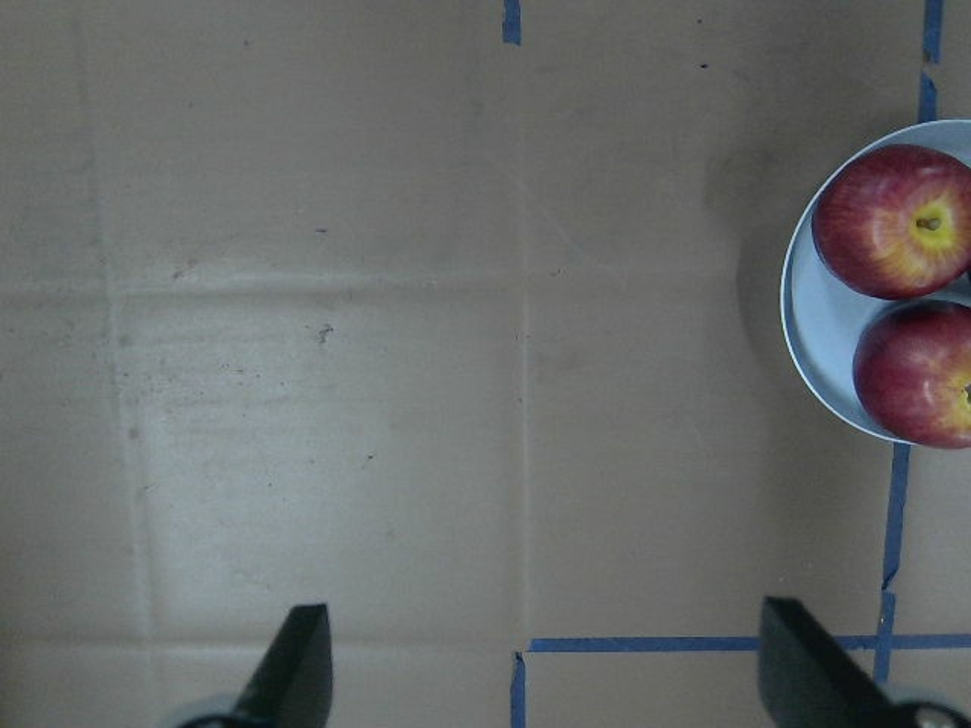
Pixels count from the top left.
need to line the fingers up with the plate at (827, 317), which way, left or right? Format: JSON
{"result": "right"}
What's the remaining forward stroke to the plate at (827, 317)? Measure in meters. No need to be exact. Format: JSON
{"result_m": 0.25}
